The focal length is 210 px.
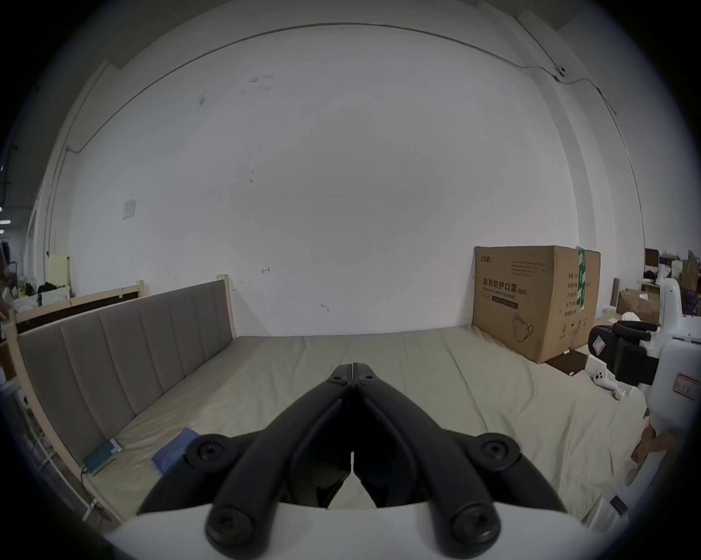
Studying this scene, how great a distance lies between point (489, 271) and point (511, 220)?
1.552 ft

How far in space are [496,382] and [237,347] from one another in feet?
3.924

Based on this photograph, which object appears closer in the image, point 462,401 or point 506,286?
point 462,401

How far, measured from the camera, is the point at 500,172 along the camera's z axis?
1045 millimetres

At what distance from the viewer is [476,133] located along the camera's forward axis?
1.014 m

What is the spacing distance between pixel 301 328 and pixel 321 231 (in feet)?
1.841

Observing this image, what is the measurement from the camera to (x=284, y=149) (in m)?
1.038

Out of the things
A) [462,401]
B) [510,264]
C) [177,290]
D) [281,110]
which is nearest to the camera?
[462,401]

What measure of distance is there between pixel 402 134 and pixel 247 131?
3.239 ft

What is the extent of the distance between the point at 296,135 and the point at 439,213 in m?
0.972

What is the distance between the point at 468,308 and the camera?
1175mm

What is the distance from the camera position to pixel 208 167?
102.7cm

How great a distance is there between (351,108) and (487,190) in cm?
101.6

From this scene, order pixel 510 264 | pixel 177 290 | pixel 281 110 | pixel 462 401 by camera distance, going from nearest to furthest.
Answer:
pixel 462 401, pixel 177 290, pixel 510 264, pixel 281 110

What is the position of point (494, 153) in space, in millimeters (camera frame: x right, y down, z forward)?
(989, -878, 1026)

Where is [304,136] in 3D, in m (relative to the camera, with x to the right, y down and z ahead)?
(-0.279, -0.870, 1.031)

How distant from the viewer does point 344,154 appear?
1.053m

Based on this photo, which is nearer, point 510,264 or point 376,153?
point 510,264

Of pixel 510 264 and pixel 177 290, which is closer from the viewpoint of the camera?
pixel 177 290

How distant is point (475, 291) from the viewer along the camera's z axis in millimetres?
1157

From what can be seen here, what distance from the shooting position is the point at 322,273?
112.9 cm

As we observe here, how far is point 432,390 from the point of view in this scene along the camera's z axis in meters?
0.587

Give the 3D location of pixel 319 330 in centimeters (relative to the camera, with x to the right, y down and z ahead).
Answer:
(-18.1, 28.3, 116.2)
